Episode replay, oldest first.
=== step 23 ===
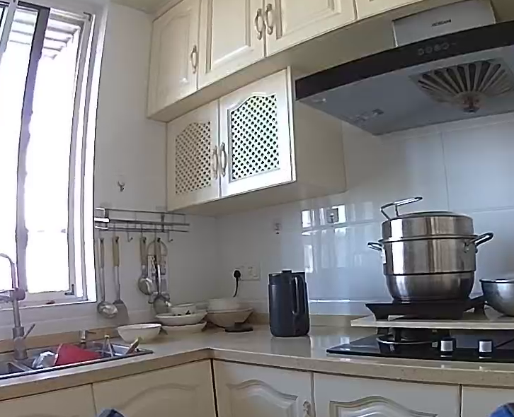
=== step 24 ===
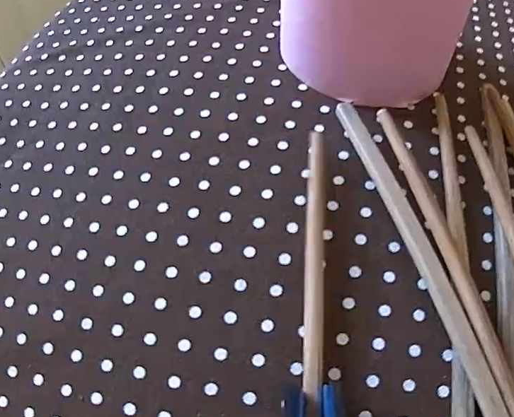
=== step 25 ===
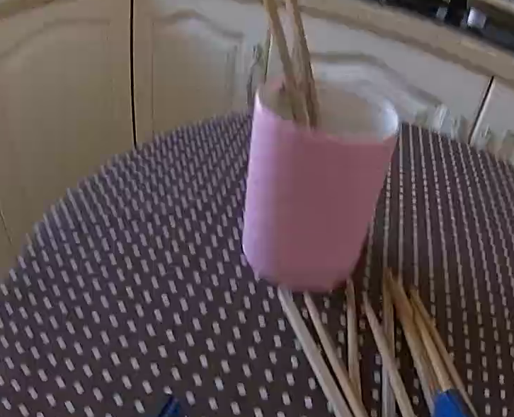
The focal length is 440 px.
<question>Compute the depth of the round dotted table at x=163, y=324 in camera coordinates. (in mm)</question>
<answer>242</answer>
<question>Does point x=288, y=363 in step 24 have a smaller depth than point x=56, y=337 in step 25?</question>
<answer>yes</answer>
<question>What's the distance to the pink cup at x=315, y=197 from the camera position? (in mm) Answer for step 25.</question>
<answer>226</answer>
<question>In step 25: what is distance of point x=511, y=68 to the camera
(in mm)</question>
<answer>549</answer>
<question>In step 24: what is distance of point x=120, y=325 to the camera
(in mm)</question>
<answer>137</answer>
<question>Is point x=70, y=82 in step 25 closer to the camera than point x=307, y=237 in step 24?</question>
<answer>no</answer>
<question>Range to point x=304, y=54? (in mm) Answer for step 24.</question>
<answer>175</answer>
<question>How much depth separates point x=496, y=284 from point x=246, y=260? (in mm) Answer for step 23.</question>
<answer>1124</answer>
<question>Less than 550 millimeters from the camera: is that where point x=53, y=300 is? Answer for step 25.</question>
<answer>yes</answer>
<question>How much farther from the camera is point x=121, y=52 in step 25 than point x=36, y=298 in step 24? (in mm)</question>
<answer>847</answer>
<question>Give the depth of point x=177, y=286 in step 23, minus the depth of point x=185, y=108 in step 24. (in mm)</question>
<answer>1776</answer>
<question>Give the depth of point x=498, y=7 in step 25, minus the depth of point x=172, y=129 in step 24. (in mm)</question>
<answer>460</answer>
